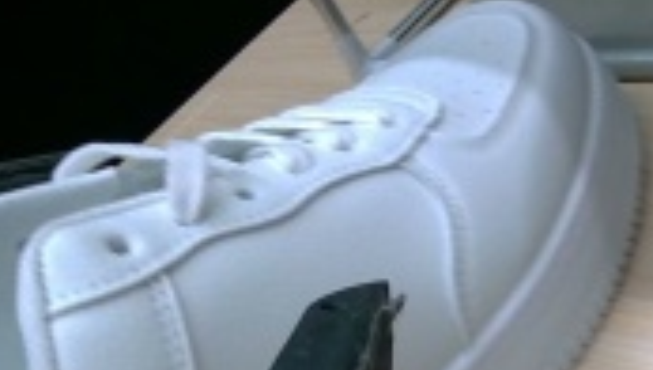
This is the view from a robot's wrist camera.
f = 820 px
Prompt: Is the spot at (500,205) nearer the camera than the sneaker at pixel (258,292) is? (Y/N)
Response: N

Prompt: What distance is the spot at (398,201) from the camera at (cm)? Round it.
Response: 19 centimetres

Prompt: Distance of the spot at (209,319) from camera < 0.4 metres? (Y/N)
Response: Y

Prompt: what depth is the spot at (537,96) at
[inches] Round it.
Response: 9 inches

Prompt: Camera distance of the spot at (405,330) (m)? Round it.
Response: 0.18 metres

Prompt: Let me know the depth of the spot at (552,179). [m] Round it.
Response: 0.21 metres

